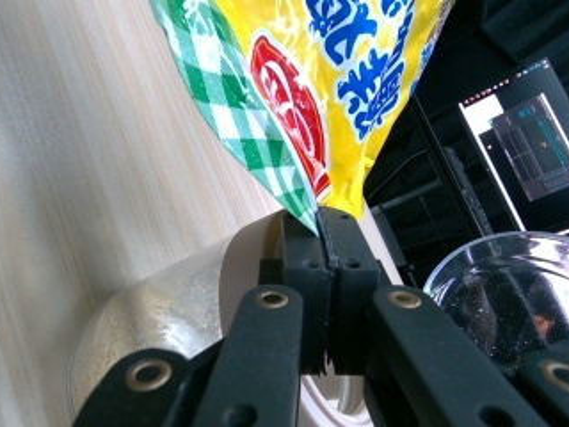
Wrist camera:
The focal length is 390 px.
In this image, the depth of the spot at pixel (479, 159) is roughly 1731 millimeters.
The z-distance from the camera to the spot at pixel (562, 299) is 157 millimeters.
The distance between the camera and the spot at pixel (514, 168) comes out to 1641 millimeters.
